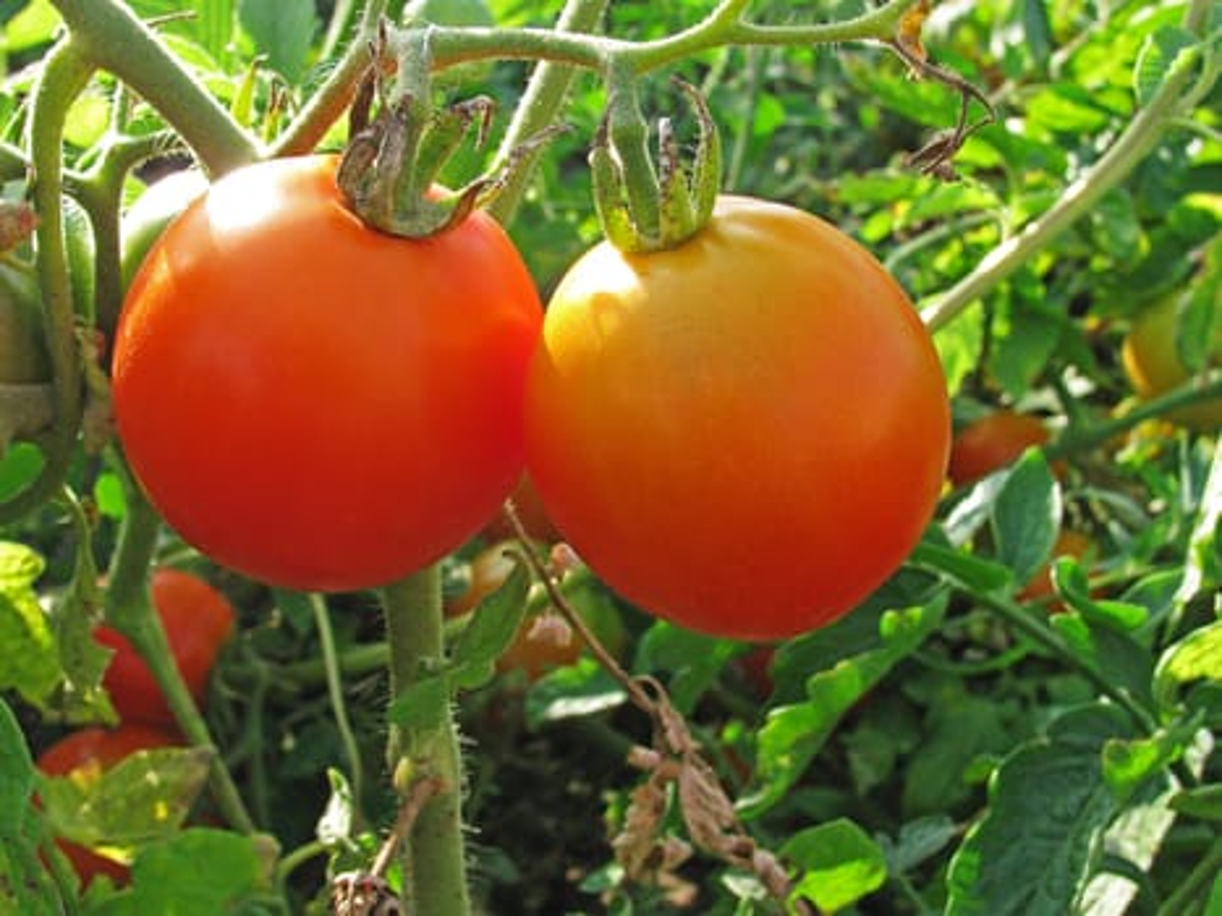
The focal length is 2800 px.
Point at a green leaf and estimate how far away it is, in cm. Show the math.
Position in the image: (833, 697)
Endpoints: (741, 807), (940, 595)
Span in pixels = sqrt((940 - 741)**2 + (807 - 595)**2) = 291 px
True span ~ 5.7 cm
Depth = focal length * true span / span in pixels = 2800 * 5.7 / 291 = 54.8 cm
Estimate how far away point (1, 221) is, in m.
0.445
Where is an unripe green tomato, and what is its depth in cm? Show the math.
Position in the image: (155, 215)
Endpoints: (121, 268), (192, 168)
Span in pixels = sqrt((192 - 121)**2 + (268 - 168)**2) = 123 px
True span ~ 2.1 cm
Depth = focal length * true span / span in pixels = 2800 * 2.1 / 123 = 47.8 cm
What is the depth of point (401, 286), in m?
0.419
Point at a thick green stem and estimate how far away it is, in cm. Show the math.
Position in the image: (158, 645)
Endpoints: (126, 488), (242, 830)
Span in pixels = sqrt((242 - 126)**2 + (830 - 488)**2) = 361 px
True span ~ 7.4 cm
Depth = focal length * true span / span in pixels = 2800 * 7.4 / 361 = 57.4 cm
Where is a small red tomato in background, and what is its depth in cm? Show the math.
Position in the image: (100, 760)
Endpoints: (82, 880), (111, 728)
Span in pixels = sqrt((111 - 82)**2 + (880 - 728)**2) = 155 px
True span ~ 3.4 cm
Depth = focal length * true span / span in pixels = 2800 * 3.4 / 155 = 61.4 cm
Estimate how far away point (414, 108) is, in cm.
41.7
